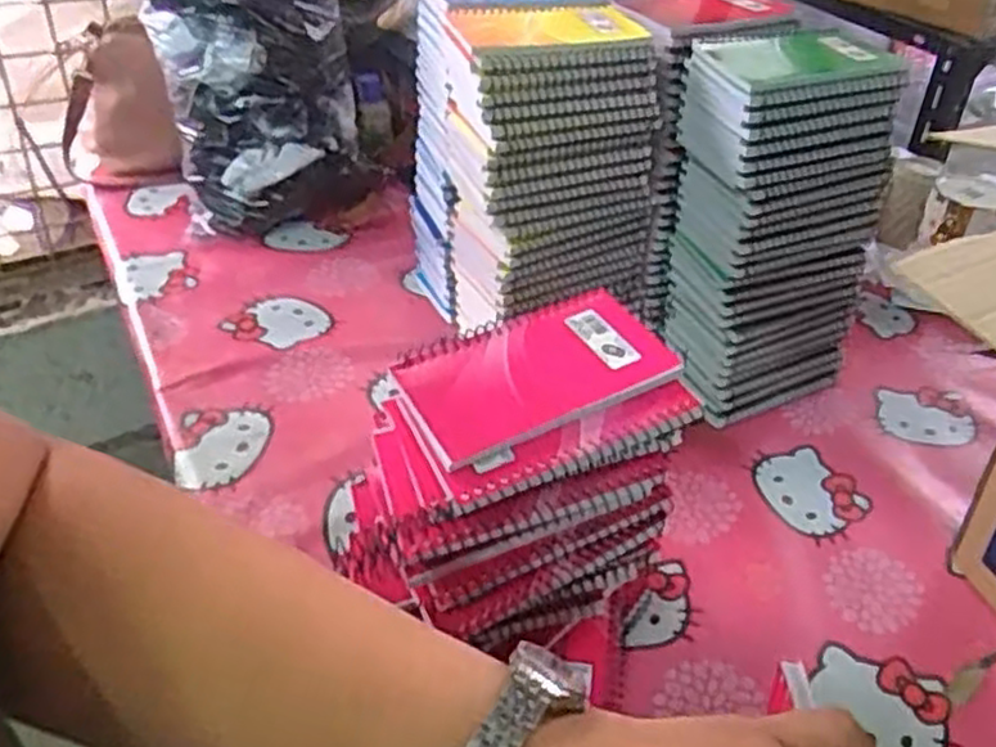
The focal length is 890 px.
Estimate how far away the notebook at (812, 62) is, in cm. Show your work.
Endpoints: (702, 86), (908, 68)
True size ≈ 14.9 cm
Size in pixels = √((908 − 702)² + (86 − 68)²) = 207 px
Distance = focal length × true size / size in pixels = 890 × 14.9 / 207 = 64.1 cm
